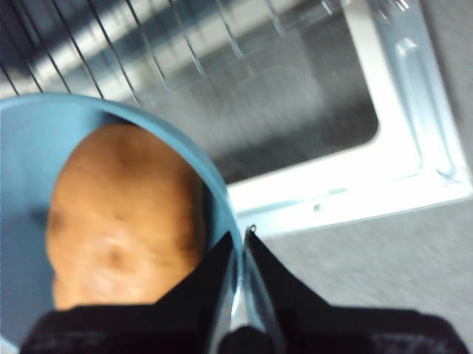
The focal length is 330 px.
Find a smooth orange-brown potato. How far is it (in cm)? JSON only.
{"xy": [126, 237], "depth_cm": 12.6}
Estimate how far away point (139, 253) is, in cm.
12.6
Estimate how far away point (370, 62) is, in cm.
18.0
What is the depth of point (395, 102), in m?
0.181
